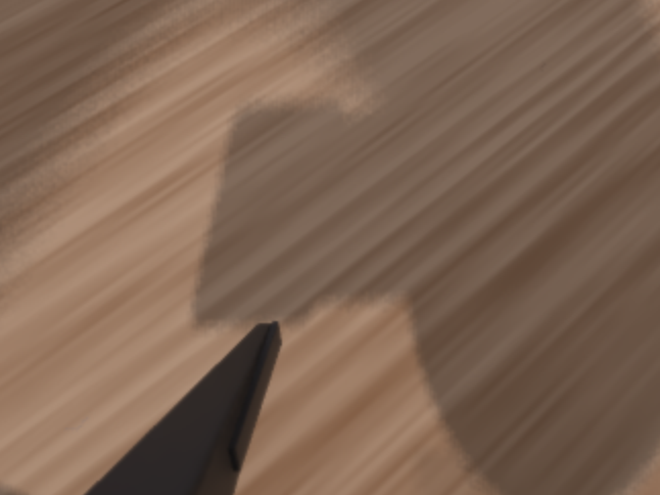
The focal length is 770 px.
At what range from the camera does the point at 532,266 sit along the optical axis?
0.548ft

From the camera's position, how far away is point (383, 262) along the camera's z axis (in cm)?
17.2

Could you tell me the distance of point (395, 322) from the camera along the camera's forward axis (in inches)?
6.53

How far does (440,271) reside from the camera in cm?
17.0

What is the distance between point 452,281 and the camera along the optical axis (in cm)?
16.8

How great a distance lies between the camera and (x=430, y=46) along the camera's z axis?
19.8 cm

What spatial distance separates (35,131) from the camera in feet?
0.660
